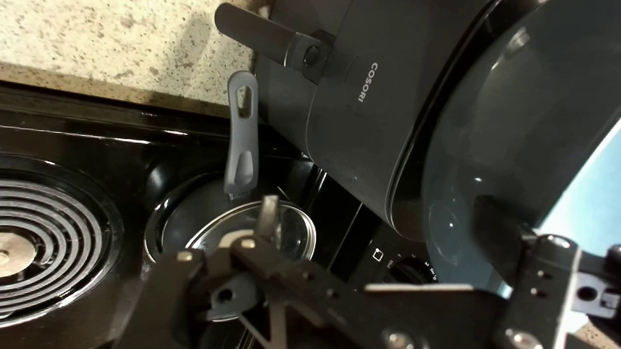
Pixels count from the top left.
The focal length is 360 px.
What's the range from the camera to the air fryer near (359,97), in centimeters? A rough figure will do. Depth: 32cm.
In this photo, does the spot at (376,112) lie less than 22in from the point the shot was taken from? Yes
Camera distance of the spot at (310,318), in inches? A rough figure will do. 3in from the camera.
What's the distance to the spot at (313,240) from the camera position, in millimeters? Roughly 499mm.
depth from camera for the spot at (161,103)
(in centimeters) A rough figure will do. Around 45cm.
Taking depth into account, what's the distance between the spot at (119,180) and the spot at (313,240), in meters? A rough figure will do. ~0.26m
